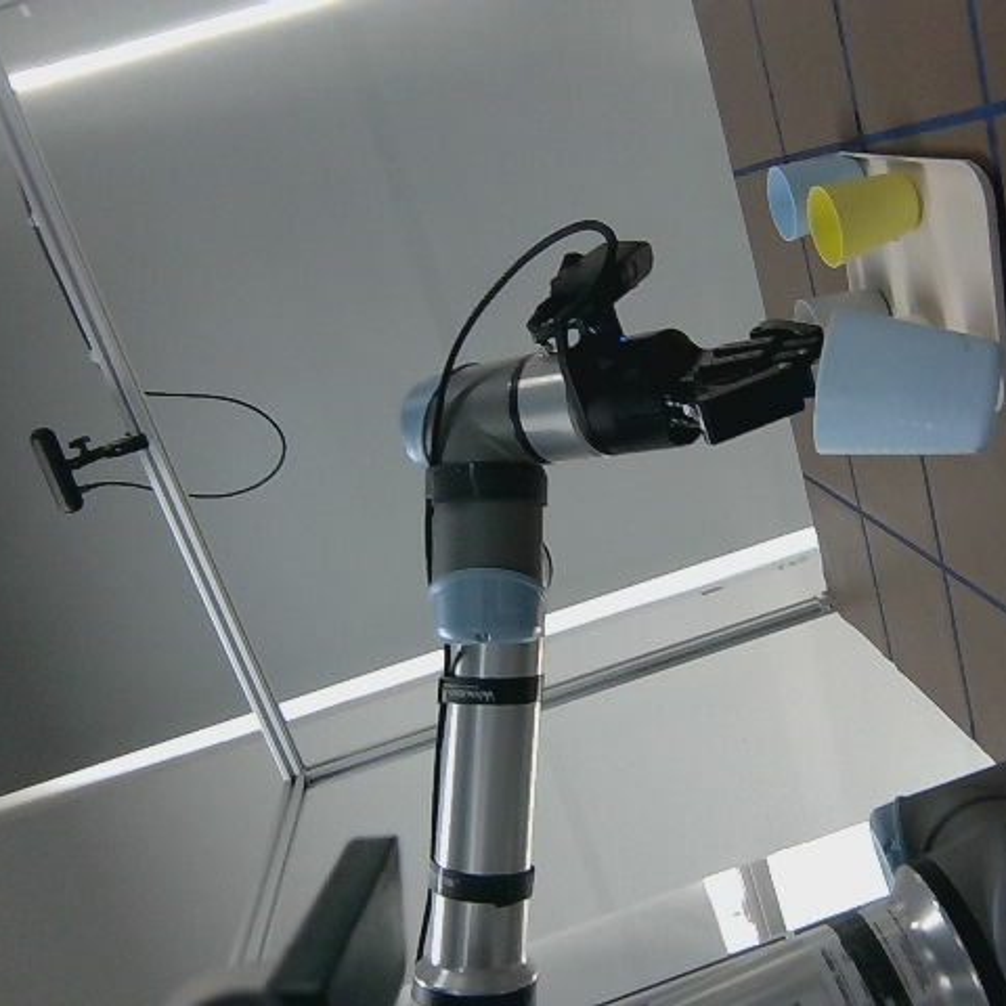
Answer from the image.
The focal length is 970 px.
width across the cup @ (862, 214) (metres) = 0.07
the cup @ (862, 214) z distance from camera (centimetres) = 89
